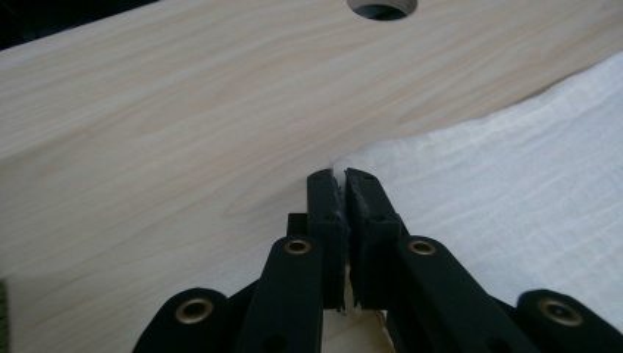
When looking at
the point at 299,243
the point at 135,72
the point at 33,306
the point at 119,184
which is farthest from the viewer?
the point at 135,72

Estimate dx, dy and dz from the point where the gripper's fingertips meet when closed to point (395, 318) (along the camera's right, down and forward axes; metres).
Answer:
(0.010, 0.026, -0.038)

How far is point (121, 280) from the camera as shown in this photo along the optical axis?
0.132m

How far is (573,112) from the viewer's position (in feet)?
0.562

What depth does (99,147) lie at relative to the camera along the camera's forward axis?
0.165 m

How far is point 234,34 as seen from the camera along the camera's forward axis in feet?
0.679

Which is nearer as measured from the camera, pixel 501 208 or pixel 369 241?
pixel 369 241

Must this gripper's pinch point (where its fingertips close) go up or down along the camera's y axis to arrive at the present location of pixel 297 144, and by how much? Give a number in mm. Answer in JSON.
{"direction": "up", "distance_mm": 24}

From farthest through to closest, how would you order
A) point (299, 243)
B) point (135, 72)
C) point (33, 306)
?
point (135, 72)
point (33, 306)
point (299, 243)

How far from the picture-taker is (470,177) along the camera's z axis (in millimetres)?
152

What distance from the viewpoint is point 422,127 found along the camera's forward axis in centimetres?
16.8

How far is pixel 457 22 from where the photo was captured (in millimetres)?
210

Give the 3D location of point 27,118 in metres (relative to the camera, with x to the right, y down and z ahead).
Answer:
(-0.158, -0.032, 0.176)

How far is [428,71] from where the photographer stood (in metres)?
0.188

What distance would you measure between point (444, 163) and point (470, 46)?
9.3 centimetres

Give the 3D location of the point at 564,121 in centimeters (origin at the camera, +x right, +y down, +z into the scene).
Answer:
(13.5, -3.0, 16.8)

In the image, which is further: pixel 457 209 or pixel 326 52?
pixel 326 52

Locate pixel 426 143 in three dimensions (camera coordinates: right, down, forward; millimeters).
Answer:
(59, -17, 162)

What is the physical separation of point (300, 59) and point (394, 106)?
65 mm

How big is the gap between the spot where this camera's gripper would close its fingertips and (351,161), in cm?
4.7

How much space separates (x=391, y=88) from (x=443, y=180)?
0.062 metres

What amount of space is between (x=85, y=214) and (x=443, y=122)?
0.182 m

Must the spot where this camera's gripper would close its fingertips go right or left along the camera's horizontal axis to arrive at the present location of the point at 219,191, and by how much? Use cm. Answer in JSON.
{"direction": "left", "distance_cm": 5.3}

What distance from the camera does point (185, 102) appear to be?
179 mm

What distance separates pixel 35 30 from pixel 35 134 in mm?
99

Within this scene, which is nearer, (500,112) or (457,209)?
(457,209)

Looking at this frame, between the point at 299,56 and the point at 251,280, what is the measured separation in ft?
0.440
